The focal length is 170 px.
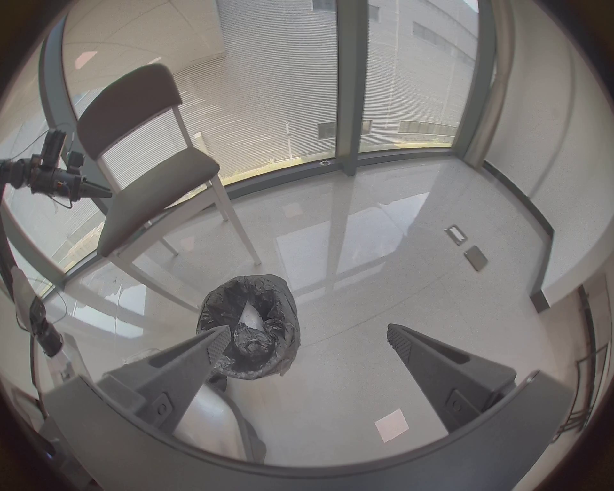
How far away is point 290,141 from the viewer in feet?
2.92

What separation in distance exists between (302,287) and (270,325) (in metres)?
0.28

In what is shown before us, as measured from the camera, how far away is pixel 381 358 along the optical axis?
439 millimetres

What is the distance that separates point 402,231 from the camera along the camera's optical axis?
2.353 feet

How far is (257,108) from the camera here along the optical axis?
2.247 feet

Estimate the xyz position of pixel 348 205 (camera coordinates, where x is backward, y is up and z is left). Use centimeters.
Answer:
(-84.2, 20.9, -22.4)

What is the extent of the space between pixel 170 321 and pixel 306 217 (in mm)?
783

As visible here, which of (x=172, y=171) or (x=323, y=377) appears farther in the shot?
(x=323, y=377)

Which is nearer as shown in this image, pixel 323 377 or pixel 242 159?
pixel 323 377

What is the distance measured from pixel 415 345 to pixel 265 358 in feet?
0.99

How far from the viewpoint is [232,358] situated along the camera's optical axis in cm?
28.4

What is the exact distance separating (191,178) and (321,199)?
2.214ft

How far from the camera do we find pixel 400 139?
1.08 meters

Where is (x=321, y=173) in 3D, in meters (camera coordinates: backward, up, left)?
(-1.024, 0.472, -0.101)

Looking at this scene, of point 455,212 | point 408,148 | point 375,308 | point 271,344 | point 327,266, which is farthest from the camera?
point 408,148

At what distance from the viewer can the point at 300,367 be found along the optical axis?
0.45 m

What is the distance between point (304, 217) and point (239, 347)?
64.0 cm

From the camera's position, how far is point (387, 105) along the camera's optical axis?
0.83m

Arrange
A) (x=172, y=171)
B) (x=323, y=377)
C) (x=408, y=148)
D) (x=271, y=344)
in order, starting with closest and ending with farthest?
(x=271, y=344)
(x=172, y=171)
(x=323, y=377)
(x=408, y=148)

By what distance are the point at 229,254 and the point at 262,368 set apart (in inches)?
21.84

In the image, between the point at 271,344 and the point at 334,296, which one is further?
the point at 334,296

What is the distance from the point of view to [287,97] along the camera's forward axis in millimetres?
685

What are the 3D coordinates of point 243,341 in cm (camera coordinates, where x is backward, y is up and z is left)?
(-29.8, -19.7, 12.8)
